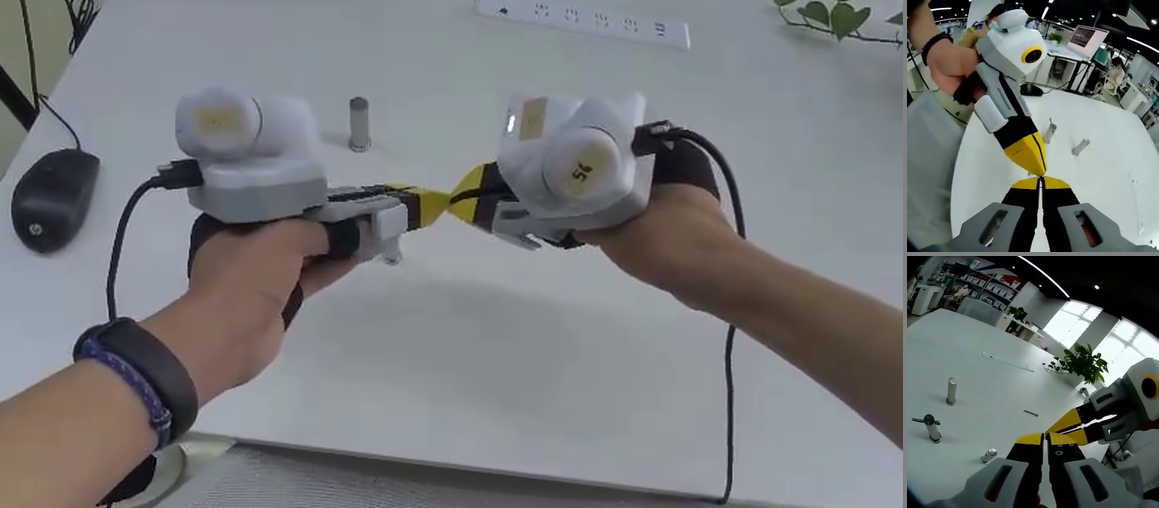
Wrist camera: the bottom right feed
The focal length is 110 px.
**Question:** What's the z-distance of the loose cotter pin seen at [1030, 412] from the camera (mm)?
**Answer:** The loose cotter pin seen at [1030, 412] sits about 343 millimetres away.

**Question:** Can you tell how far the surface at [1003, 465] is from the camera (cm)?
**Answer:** Around 5 centimetres.

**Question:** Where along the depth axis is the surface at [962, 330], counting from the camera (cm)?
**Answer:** The surface at [962, 330] sits about 48 centimetres away.

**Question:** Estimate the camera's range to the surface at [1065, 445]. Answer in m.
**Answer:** Somewhere near 0.07 metres.

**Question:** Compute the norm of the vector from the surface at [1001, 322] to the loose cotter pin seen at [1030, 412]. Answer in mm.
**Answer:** Straight line: 2717 millimetres.

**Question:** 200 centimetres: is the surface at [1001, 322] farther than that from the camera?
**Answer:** Yes.

